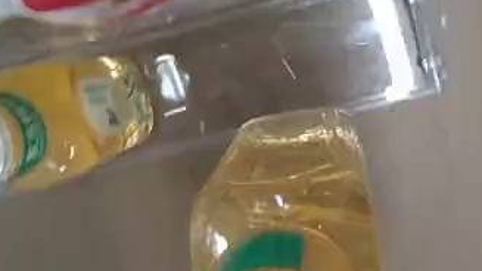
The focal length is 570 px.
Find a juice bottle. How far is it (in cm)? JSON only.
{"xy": [39, 124], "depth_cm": 25.5}
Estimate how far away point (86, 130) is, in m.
0.285
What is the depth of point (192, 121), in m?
0.373
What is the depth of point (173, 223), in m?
0.386
